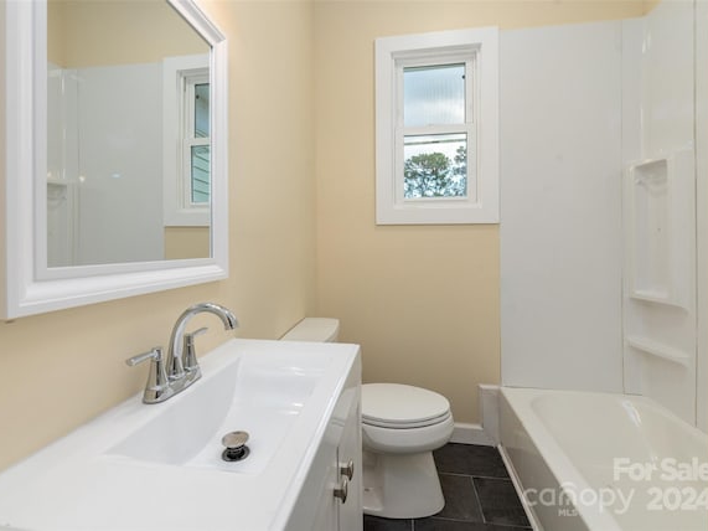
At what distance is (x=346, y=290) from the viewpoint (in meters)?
2.21

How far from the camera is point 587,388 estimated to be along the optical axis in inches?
79.4

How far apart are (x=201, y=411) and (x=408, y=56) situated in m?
2.16

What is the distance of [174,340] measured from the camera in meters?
0.79

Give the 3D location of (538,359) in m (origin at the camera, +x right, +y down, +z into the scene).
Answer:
(1.02, 0.52, 2.04)

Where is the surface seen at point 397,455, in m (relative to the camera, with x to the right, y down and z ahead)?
(0.18, 0.80, 1.53)

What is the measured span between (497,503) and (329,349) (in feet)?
3.89

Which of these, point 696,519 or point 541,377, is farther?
point 541,377

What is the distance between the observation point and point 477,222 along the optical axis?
2057 millimetres

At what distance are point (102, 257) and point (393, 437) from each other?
122 cm

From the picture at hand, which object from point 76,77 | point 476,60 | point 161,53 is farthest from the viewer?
point 476,60

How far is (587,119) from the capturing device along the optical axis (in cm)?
198

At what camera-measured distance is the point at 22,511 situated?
0.42 m

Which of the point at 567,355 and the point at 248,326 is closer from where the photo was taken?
the point at 248,326

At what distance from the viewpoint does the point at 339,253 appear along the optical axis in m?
2.22

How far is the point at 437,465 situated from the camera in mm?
1866

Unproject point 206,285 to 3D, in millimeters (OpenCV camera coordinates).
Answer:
(-431, 60, 1042)

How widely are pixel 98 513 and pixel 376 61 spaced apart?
231cm

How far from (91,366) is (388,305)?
1.67m

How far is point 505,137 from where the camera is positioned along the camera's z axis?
2.03m

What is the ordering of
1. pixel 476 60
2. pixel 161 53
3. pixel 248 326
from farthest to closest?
1. pixel 476 60
2. pixel 248 326
3. pixel 161 53

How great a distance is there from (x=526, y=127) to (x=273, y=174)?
1428 millimetres

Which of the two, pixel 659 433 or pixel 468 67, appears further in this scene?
pixel 468 67
